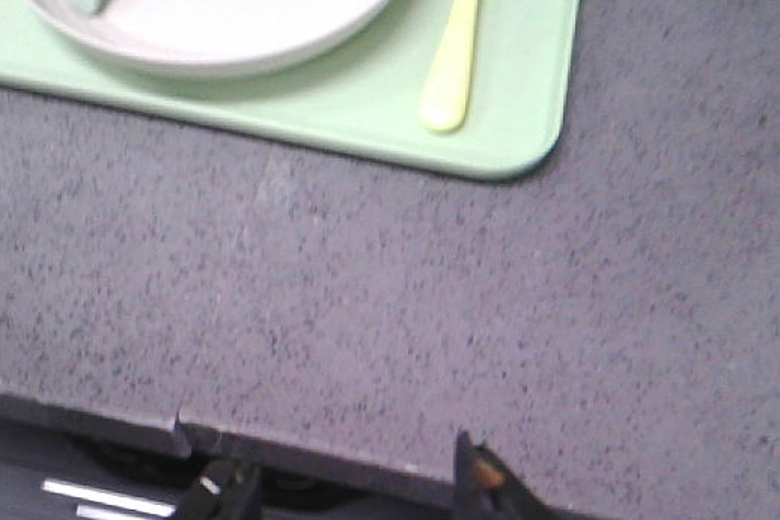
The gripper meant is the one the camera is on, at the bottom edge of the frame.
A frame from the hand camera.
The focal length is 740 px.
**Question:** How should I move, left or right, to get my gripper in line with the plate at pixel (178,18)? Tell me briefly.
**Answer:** left

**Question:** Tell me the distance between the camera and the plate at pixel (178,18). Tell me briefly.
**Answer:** Estimated at 40.2 cm.

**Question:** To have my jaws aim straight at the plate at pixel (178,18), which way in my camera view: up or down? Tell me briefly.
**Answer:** Should be up.

